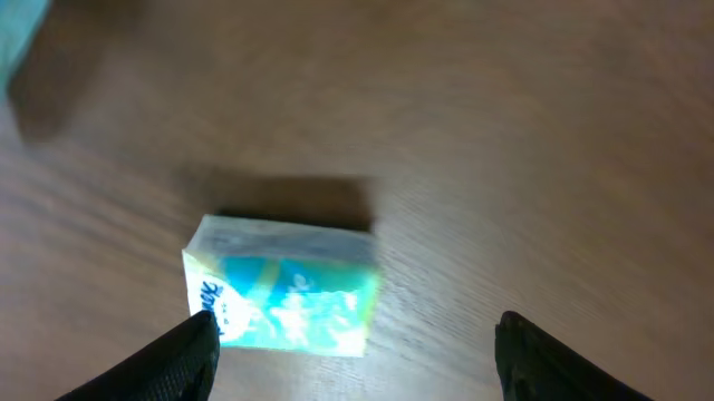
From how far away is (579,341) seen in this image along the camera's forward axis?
0.666 feet

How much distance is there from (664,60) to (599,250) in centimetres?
8.6

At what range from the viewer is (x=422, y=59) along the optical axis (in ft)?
0.427

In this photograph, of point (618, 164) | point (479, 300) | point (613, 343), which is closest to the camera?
point (618, 164)

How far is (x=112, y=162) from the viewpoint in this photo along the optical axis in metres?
0.140

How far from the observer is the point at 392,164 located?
0.148 meters

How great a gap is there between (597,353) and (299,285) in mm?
189

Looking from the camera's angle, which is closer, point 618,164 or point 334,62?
point 334,62

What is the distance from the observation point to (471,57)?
0.430 feet

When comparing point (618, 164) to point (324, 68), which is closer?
point (324, 68)

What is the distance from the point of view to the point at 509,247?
170mm

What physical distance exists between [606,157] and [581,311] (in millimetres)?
89

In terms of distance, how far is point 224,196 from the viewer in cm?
15.0

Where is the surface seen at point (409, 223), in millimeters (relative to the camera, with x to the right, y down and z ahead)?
(25, 11, 161)

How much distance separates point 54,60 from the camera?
0.123m

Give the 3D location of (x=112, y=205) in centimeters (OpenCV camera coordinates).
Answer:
(-10.0, 0.3, 14.8)

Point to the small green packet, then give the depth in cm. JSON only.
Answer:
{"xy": [283, 286], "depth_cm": 13.1}

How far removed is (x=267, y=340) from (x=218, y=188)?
6.4 centimetres
